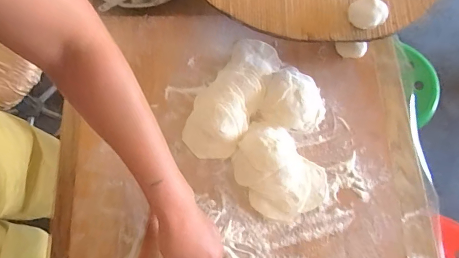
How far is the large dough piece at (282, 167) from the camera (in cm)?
57.7
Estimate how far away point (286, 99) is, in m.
0.598
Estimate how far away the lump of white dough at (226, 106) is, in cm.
61.6
